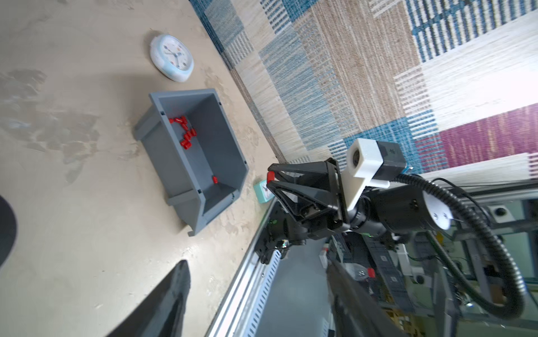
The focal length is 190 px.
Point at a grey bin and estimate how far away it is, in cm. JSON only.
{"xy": [199, 198], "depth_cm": 32.5}
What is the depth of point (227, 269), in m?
0.450
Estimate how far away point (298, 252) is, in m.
0.682
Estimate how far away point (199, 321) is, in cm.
37.2
